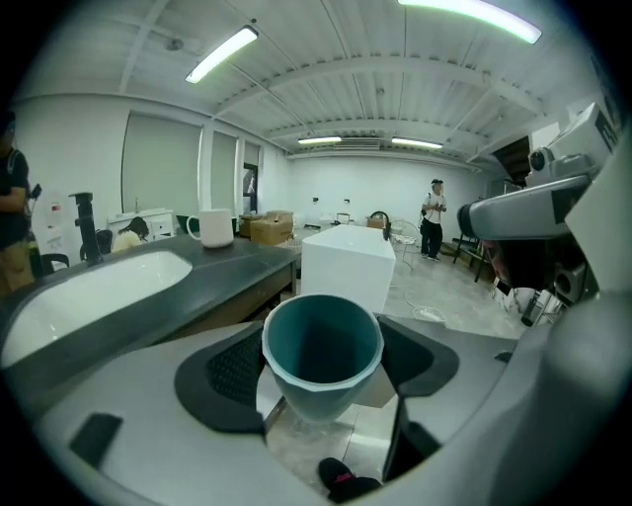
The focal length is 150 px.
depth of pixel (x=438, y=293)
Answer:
5.1 ft.
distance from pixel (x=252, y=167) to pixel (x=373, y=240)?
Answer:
13.7 ft.
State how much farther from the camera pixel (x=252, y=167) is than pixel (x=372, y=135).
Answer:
1.8 ft.
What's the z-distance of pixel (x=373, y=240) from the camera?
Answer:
4.7 ft.
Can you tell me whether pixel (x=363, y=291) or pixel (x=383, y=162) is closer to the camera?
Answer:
Pixel (x=363, y=291).
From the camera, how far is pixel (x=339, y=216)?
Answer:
13.2 ft.
